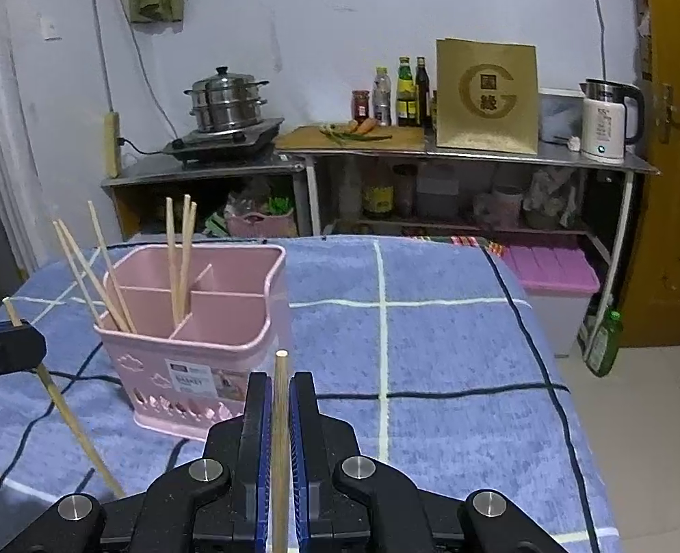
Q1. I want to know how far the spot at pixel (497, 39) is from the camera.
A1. Roughly 1.304 m.

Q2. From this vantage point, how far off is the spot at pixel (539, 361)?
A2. Roughly 0.385 m.

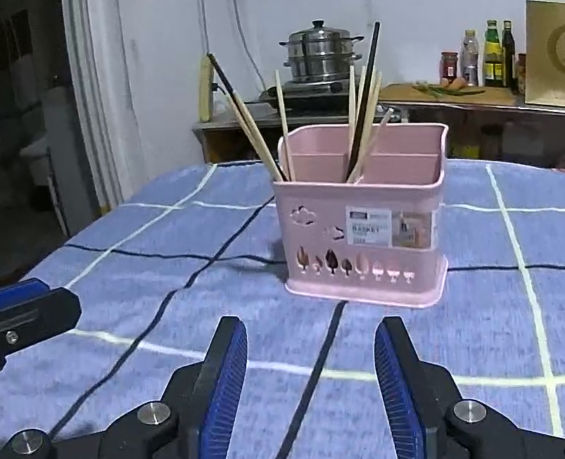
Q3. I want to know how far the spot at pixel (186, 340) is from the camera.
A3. Roughly 0.355 m.

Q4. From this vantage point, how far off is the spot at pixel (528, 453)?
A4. Roughly 0.066 m.

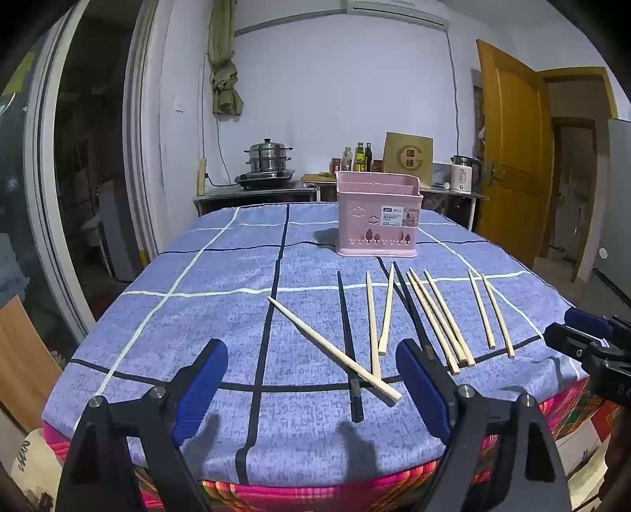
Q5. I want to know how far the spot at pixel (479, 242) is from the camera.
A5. Roughly 0.468 m.

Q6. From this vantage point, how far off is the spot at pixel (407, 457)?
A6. Roughly 0.109 m.

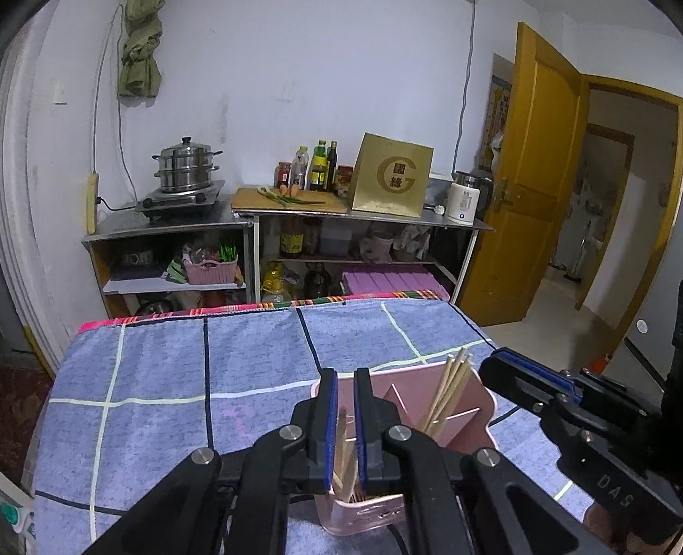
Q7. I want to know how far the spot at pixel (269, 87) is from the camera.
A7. Roughly 1.143 m.

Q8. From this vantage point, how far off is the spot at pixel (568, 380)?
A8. Roughly 0.112 m.

